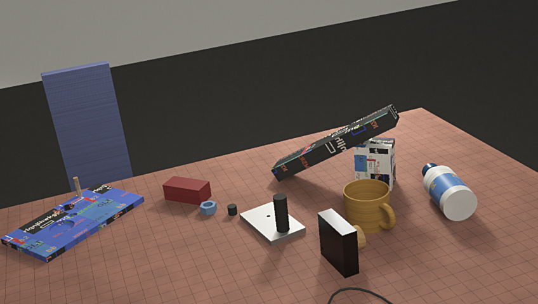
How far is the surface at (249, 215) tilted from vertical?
90°
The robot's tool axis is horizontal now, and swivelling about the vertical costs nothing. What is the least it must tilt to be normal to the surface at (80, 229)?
90°
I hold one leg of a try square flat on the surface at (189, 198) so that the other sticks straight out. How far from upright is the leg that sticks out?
90°
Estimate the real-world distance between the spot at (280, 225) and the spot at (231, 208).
0.12 m
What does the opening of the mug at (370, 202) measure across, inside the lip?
0.07 m
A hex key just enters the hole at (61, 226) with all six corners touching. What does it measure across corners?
0.04 m
